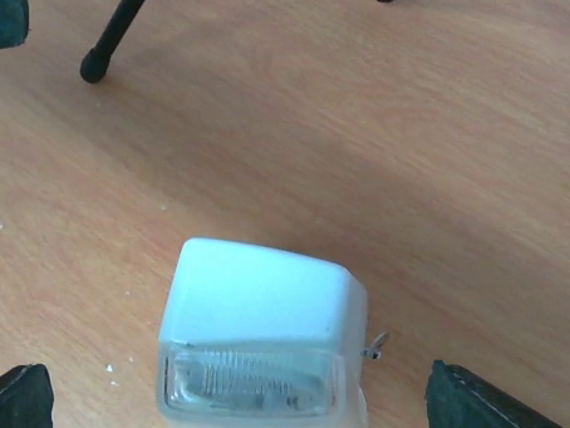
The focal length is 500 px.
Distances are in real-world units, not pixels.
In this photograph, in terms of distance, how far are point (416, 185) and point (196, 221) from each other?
5.67 inches

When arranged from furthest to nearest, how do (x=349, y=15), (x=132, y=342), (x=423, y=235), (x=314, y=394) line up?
(x=349, y=15)
(x=423, y=235)
(x=132, y=342)
(x=314, y=394)

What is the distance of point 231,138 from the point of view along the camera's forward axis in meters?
0.34

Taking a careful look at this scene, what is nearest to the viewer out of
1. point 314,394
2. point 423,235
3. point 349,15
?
point 314,394

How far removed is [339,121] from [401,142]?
4.3cm

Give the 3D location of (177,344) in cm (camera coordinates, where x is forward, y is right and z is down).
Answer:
(10.0, -2.2, 2.7)

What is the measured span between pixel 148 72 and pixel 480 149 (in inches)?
9.43

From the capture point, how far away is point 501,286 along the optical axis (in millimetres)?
304

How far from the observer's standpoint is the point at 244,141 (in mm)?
341

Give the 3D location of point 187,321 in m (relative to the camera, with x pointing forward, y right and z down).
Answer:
(0.101, -0.020, 0.022)

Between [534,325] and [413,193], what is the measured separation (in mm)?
102

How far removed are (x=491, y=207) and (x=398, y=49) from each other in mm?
132

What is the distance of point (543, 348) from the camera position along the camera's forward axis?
292 mm

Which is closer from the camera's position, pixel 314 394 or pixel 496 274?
pixel 314 394

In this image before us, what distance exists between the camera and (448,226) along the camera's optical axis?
1.043ft

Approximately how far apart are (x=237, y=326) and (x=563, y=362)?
25.7 centimetres

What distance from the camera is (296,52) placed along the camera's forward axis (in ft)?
1.20

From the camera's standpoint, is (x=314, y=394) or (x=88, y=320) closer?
(x=314, y=394)

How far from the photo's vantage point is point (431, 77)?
35.8 cm

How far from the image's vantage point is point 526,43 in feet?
1.21

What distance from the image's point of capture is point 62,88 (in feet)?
1.17

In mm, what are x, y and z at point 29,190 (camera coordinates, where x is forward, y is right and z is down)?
(328, -178, -17)

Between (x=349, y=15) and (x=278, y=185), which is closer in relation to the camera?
(x=278, y=185)
